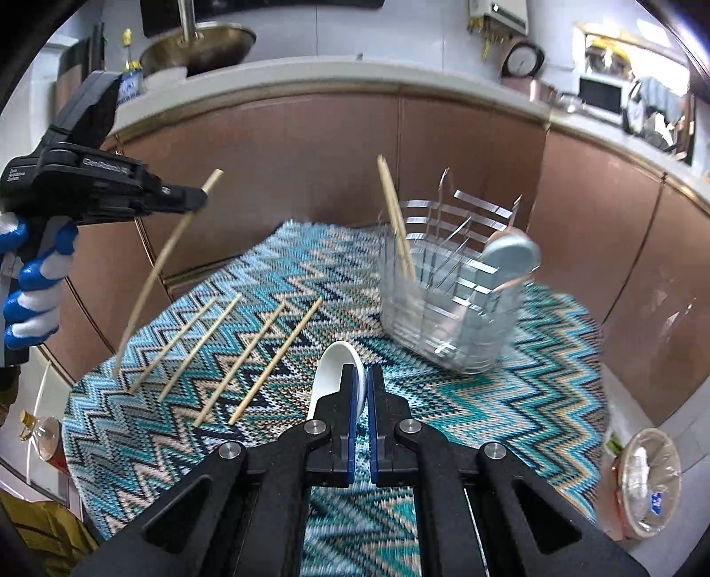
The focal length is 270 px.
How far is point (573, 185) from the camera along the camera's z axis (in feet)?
2.09

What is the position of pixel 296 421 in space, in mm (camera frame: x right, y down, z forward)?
(-59, 108, 227)

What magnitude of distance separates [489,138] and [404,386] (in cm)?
70.1

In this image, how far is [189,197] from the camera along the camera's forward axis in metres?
0.17

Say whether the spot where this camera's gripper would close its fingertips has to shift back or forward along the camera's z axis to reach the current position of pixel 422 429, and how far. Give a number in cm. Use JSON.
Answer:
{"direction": "back", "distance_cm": 5.7}

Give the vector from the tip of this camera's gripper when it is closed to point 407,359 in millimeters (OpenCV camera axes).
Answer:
(47, 24, 153)

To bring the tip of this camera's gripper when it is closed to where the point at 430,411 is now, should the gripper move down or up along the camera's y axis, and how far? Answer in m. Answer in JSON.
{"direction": "down", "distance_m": 0.064}

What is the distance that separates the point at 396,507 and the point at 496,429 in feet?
0.38

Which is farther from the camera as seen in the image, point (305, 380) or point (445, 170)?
point (445, 170)

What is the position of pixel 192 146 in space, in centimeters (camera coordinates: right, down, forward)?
(-30.0, -27.8, 35.9)

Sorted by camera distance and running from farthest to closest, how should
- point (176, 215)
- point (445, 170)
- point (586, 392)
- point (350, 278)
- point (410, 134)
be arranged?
point (445, 170)
point (410, 134)
point (176, 215)
point (350, 278)
point (586, 392)

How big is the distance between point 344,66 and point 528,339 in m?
0.54

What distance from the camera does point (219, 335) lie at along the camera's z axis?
310 millimetres

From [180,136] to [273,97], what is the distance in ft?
0.59

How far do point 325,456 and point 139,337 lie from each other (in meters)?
0.39

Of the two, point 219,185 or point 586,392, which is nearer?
point 586,392

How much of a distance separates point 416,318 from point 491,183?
0.67 m

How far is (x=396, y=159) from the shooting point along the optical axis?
1.798 feet

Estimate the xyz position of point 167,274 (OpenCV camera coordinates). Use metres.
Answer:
(-0.419, -0.061, 0.484)

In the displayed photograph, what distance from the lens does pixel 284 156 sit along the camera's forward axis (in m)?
0.45

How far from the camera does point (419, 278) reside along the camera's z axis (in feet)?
0.80

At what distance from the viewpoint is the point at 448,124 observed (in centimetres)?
53.1

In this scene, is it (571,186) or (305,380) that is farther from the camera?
(571,186)

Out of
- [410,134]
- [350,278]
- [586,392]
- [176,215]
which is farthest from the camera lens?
[410,134]

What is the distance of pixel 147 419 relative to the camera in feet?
0.69

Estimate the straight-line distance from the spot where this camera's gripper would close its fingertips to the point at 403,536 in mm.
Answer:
143

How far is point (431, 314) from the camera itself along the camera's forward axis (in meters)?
0.24
